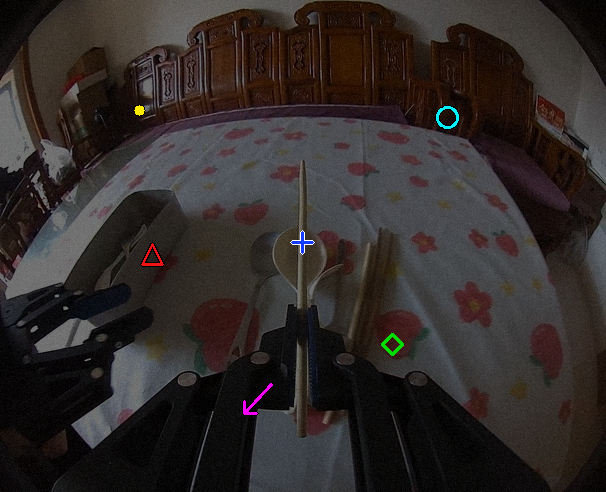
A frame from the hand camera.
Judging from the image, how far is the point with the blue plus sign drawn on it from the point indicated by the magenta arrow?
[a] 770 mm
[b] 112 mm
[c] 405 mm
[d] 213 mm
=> [b] 112 mm
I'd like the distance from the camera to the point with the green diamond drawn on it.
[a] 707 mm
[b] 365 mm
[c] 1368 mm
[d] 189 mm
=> [d] 189 mm
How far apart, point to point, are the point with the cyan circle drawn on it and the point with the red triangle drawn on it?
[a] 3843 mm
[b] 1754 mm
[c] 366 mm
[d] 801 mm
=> [d] 801 mm
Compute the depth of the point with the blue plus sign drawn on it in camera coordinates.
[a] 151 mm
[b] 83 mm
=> [a] 151 mm
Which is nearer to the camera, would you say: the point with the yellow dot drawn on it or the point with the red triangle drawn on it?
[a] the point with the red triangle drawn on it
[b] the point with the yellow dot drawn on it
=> [a] the point with the red triangle drawn on it
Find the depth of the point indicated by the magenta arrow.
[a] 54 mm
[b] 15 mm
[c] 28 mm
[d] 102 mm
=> [a] 54 mm
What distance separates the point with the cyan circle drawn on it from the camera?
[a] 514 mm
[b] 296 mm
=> [a] 514 mm
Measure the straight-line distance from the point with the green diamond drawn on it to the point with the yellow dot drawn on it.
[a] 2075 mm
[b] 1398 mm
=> [a] 2075 mm
